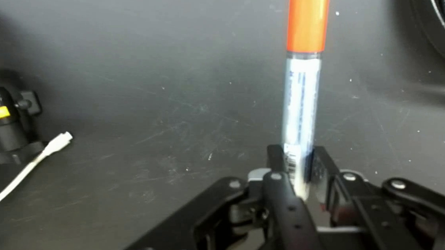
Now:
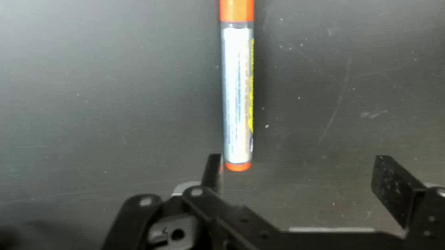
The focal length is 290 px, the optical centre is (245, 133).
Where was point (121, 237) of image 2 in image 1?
on the gripper
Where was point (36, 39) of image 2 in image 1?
out of view
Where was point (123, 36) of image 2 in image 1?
out of view
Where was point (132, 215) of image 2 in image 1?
on the gripper
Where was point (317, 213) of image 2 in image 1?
[215, 88]
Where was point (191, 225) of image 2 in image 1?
on the gripper
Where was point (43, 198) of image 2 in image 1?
out of view
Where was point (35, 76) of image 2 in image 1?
out of view
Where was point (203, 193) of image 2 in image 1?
on the gripper
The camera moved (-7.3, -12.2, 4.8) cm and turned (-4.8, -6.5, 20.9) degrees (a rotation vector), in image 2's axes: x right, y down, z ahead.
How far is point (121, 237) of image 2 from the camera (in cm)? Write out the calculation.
Match in image 1: it moves with the camera, so can't triangulate
Depth ≈ 8.9 cm
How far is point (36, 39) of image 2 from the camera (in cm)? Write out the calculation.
Match in image 1: out of view, so can't triangulate
Depth ≈ 16.9 cm
